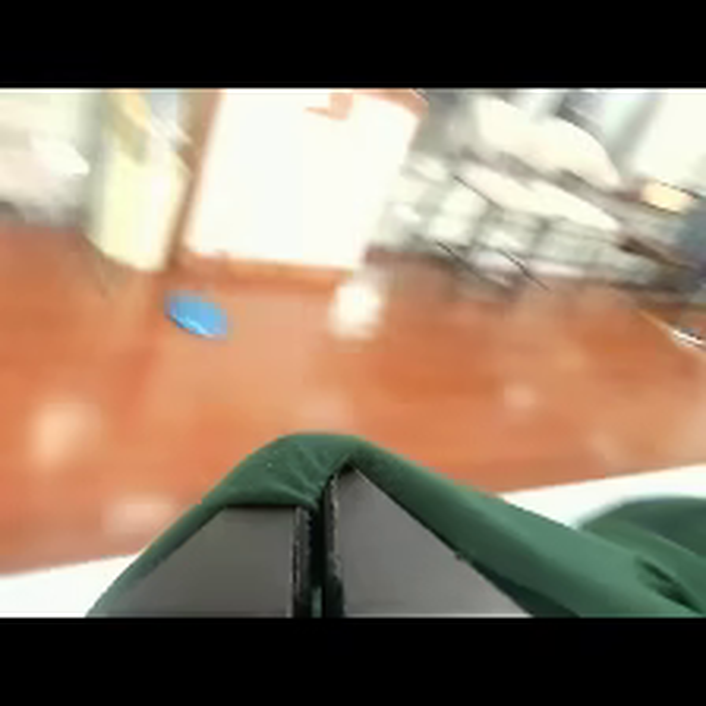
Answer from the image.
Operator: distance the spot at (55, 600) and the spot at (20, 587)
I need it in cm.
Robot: 3.8cm
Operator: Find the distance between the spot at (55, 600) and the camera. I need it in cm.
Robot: 79.6cm
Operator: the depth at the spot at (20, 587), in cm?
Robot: 79.4cm
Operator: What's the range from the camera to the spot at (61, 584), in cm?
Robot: 81.5cm
